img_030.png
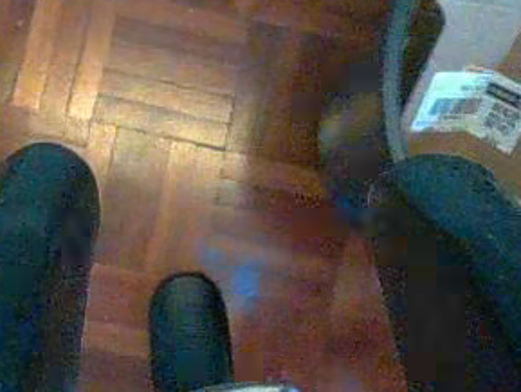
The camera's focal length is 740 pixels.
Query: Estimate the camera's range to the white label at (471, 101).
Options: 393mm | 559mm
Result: 559mm
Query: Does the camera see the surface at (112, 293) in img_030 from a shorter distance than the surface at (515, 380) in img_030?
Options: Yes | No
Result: No
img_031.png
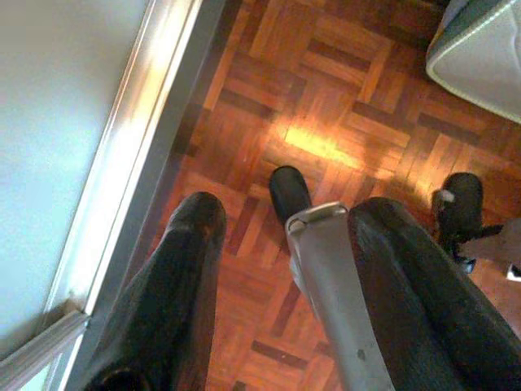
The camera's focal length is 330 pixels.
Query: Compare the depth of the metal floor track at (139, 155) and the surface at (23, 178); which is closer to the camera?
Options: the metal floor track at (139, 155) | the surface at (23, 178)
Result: the surface at (23, 178)
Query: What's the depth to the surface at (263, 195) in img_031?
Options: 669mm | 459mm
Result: 669mm
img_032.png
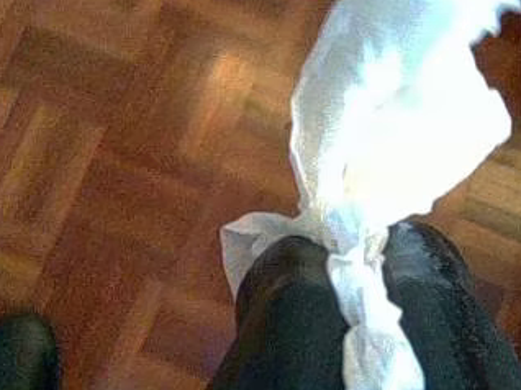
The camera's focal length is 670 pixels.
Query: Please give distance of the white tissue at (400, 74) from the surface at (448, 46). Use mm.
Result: 7mm
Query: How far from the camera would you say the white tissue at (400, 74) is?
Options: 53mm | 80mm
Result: 80mm
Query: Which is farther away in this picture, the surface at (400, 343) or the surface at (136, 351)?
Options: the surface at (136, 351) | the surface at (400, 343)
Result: the surface at (136, 351)
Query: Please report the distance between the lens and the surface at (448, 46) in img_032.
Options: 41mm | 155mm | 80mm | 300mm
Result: 80mm
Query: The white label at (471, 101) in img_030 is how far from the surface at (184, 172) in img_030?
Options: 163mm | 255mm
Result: 255mm
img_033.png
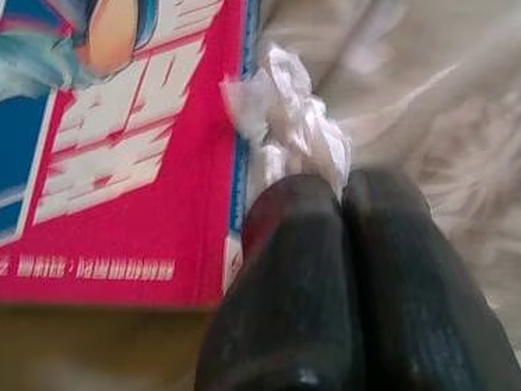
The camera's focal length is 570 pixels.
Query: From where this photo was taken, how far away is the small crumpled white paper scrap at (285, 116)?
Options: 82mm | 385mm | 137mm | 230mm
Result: 137mm
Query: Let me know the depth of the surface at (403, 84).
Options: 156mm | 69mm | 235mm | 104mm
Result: 156mm
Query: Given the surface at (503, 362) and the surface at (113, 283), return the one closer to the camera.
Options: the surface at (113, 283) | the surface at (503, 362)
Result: the surface at (503, 362)
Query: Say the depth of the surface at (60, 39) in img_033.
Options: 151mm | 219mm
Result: 151mm
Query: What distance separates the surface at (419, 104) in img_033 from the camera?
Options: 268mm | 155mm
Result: 155mm
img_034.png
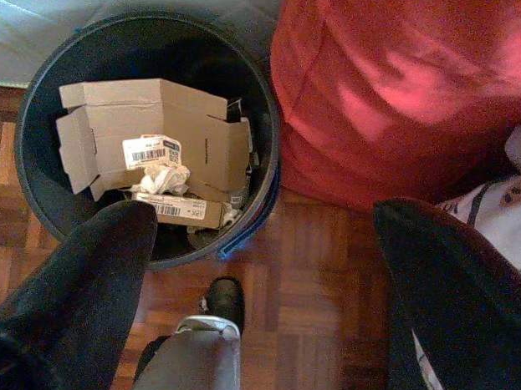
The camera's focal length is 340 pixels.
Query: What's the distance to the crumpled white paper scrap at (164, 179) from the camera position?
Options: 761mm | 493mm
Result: 493mm
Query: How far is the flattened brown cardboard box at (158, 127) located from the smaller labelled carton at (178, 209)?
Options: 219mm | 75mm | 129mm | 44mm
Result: 129mm
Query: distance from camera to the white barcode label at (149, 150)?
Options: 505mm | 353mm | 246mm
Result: 505mm
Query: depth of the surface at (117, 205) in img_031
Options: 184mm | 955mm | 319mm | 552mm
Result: 552mm
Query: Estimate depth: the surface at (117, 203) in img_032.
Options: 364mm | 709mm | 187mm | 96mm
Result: 709mm
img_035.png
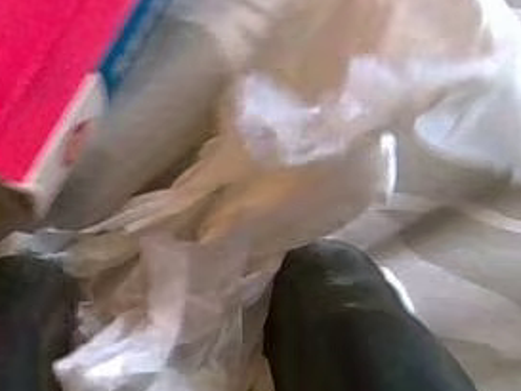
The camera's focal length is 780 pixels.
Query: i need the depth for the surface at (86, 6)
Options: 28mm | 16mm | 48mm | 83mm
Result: 83mm
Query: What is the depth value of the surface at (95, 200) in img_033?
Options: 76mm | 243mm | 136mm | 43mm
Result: 136mm
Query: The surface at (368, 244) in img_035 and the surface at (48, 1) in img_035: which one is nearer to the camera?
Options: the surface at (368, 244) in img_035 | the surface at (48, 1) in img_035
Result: the surface at (48, 1) in img_035
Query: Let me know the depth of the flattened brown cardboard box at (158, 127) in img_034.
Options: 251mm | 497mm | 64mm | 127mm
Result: 497mm
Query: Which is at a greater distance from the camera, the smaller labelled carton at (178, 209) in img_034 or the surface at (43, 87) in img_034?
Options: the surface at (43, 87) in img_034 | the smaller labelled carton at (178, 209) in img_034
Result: the smaller labelled carton at (178, 209) in img_034
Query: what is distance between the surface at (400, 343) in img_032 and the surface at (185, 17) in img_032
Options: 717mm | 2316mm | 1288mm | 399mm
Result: 717mm
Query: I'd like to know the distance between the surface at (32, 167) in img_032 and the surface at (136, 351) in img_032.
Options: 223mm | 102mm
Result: 223mm
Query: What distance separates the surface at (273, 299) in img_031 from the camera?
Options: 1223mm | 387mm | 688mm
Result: 688mm
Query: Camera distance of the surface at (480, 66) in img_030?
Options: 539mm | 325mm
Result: 539mm
